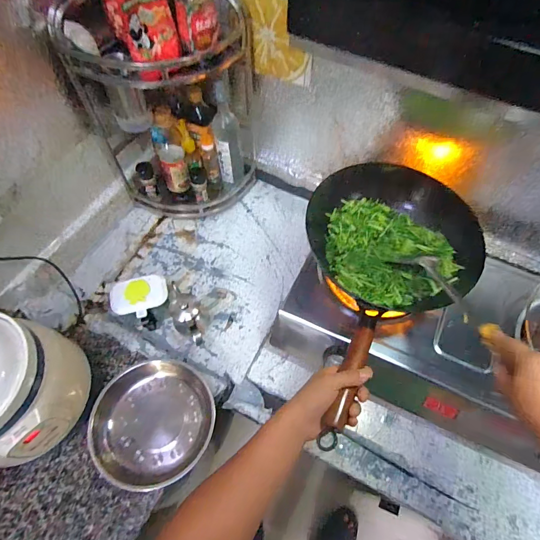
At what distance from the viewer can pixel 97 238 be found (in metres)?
0.863

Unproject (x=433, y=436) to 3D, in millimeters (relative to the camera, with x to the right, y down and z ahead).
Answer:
(323, 330, 628)

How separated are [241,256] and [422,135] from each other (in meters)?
0.481

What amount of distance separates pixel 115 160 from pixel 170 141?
0.136 meters

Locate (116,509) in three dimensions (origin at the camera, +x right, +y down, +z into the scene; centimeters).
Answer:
(-27.0, 42.2, 57.4)

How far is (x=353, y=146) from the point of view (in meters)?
0.785

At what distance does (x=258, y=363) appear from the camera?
2.328ft

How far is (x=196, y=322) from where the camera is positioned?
691 mm

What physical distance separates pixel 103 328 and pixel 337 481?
1.043 m

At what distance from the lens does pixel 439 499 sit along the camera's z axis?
58.0cm

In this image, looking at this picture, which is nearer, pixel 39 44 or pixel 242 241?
pixel 39 44

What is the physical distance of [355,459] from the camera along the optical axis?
2.051 feet

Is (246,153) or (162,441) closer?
(162,441)

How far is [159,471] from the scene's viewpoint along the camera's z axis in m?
0.602

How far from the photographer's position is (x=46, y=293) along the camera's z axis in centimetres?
79.8

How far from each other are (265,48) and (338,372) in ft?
2.093

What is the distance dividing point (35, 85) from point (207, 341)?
22.52 inches

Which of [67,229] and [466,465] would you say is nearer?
[466,465]

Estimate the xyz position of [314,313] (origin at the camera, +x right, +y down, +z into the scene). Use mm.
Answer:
(92, 90, 679)

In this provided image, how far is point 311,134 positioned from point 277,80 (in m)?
0.134

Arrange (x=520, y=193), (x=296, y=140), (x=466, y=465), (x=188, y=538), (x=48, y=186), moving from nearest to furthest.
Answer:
(x=188, y=538), (x=466, y=465), (x=520, y=193), (x=48, y=186), (x=296, y=140)

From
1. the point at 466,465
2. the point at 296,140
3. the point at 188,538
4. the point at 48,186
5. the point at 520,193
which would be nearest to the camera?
the point at 188,538

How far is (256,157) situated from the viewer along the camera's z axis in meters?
0.914
